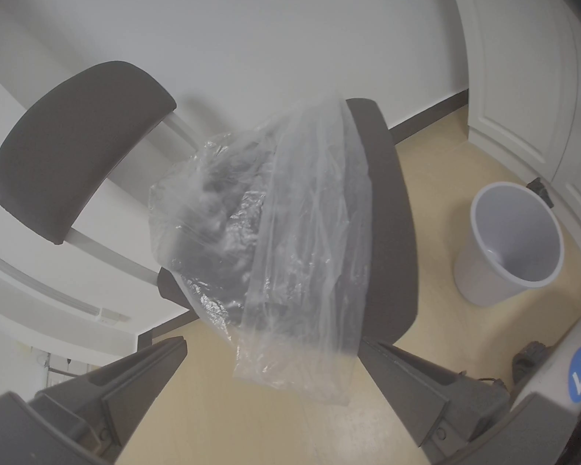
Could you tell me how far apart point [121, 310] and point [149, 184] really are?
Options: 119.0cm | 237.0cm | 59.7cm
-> 59.7cm
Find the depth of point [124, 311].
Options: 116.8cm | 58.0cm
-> 58.0cm
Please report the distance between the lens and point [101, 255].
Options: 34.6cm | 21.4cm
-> 21.4cm
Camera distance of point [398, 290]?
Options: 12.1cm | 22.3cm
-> 12.1cm
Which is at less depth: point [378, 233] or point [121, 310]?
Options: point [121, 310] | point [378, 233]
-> point [378, 233]
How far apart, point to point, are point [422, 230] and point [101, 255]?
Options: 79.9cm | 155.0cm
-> 79.9cm
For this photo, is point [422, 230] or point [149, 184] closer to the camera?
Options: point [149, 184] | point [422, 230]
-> point [149, 184]
